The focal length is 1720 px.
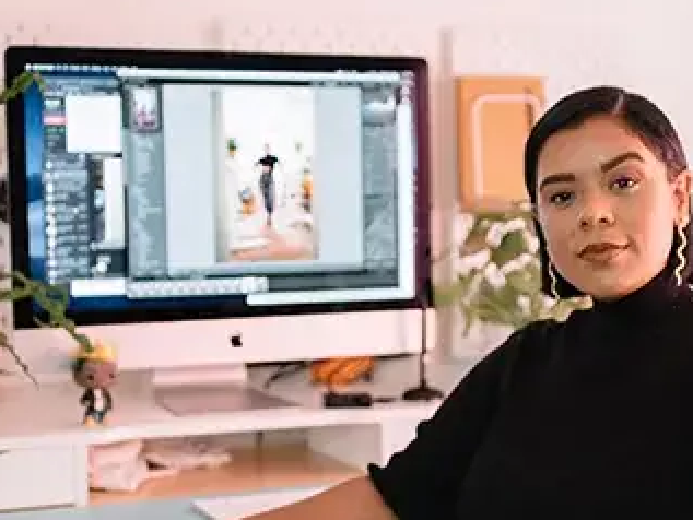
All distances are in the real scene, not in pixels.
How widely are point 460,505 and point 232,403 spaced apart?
677 millimetres

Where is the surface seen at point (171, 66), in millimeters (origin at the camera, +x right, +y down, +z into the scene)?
(-229, -252, 2262)

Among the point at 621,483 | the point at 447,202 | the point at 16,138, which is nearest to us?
the point at 621,483

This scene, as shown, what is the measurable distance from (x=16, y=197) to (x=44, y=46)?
21cm

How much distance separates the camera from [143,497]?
221cm

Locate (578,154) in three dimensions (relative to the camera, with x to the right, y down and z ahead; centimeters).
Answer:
(22, -10, 165)

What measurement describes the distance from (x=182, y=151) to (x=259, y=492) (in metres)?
0.46

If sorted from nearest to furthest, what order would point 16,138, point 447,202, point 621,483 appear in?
1. point 621,483
2. point 16,138
3. point 447,202

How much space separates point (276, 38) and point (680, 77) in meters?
0.76

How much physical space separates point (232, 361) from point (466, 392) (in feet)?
1.92

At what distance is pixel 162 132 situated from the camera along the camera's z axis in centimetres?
226

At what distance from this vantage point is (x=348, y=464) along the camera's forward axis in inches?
95.5

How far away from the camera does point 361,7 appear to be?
267 centimetres

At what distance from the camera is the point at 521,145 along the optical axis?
8.90ft

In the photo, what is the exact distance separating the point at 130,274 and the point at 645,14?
3.62 ft

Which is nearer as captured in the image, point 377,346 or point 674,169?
point 674,169

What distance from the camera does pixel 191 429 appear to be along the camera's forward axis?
2.25m

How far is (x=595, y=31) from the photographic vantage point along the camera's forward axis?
2847mm

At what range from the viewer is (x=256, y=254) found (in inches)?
91.8

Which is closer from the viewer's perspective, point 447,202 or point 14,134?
point 14,134

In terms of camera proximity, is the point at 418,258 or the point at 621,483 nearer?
the point at 621,483

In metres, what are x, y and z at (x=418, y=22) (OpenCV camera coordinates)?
(0.11, -0.37, 2.70)

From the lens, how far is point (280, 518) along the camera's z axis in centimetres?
189
